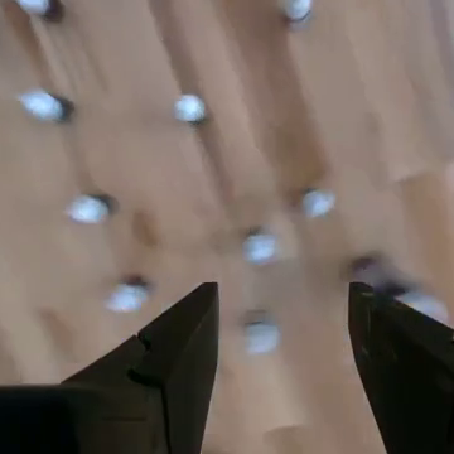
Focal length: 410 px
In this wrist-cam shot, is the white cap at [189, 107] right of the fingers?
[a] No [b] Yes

[a] No

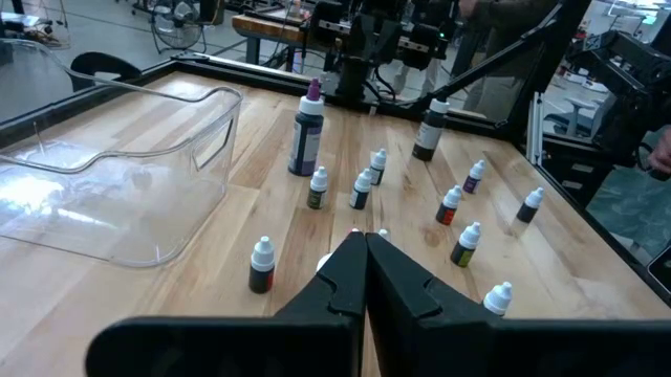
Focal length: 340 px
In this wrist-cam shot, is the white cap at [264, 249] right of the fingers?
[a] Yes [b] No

[b] No

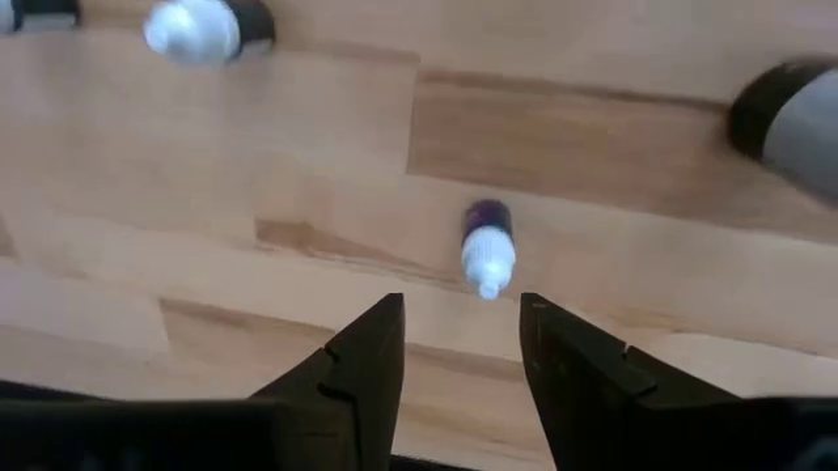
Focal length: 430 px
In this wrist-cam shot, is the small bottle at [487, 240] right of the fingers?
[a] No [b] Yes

[b] Yes

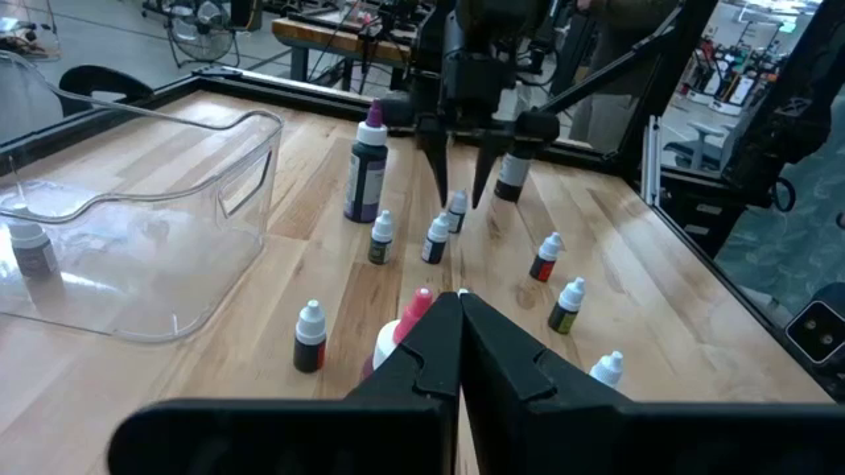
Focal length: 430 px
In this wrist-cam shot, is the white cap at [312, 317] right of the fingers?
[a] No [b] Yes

[a] No

